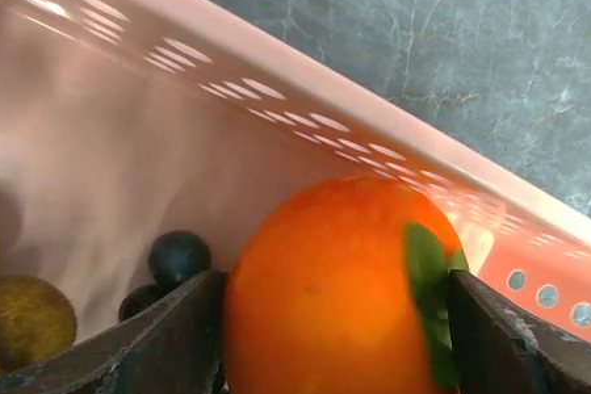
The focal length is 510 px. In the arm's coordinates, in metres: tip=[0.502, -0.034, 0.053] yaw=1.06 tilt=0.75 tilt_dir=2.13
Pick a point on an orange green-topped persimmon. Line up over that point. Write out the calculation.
Orange green-topped persimmon: at (339, 371)
Where the gripper would land: (332, 279)
Gap right in the picture ≈ -0.014 m
Gap up in the picture ≈ -0.007 m
Picture right, in the arm's axes = (cos(yaw), sin(yaw)) = (cos(1.06), sin(1.06)) = (0.489, 0.872)
Picture up, in the arm's axes = (-sin(yaw), cos(yaw)) = (-0.872, 0.489)
Move = gap right * picture right + gap up * picture up = -0.014 * (0.489, 0.872) + (-0.007) * (-0.872, 0.489) = (-0.001, -0.016) m
Target = tip + move = (0.502, -0.034) + (-0.001, -0.016) = (0.501, -0.050) m
Length of the move = sqrt((-0.001)^2 + (-0.016)^2) = 0.016 m
Lined up already (within 0.02 m)? 0.016 < 0.02, so yes
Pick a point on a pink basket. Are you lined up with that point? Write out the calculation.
Pink basket: at (146, 114)
Where the gripper would land: (332, 279)
Gap right in the picture ≈ -0.044 m
Gap up in the picture ≈ 0.046 m
Picture right, in the arm's axes = (cos(yaw), sin(yaw)) = (cos(1.06), sin(1.06)) = (0.489, 0.872)
Picture up, in the arm's axes = (-sin(yaw), cos(yaw)) = (-0.872, 0.489)
Move = gap right * picture right + gap up * picture up = -0.044 * (0.489, 0.872) + 0.046 * (-0.872, 0.489) = (-0.062, -0.016) m
Target = tip + move = (0.502, -0.034) + (-0.062, -0.016) = (0.440, -0.050) m
Length of the move = sqrt((-0.062)^2 + (-0.016)^2) = 0.064 m
Lined up (within 0.02 m)? 0.064 >= 0.02, so no
